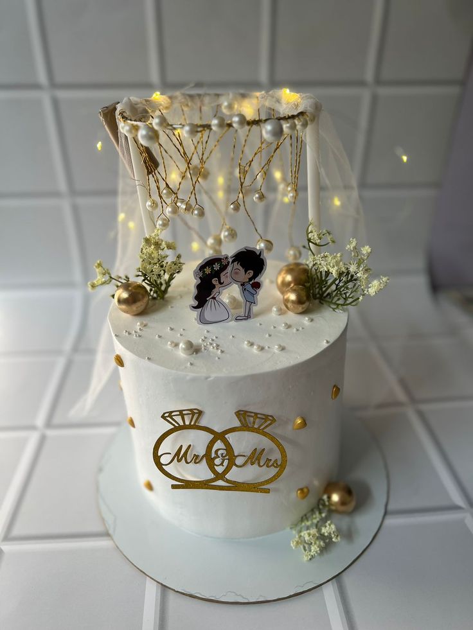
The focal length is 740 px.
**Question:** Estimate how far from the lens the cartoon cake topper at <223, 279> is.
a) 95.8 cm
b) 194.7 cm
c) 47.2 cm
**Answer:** c

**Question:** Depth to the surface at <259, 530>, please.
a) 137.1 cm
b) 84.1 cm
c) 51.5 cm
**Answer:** c

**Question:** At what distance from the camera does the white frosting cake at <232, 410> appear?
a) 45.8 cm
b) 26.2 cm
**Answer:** a

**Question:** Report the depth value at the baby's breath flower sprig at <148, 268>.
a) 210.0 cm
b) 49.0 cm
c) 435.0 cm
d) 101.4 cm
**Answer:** b

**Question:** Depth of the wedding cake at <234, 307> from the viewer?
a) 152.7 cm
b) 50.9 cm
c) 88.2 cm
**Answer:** b

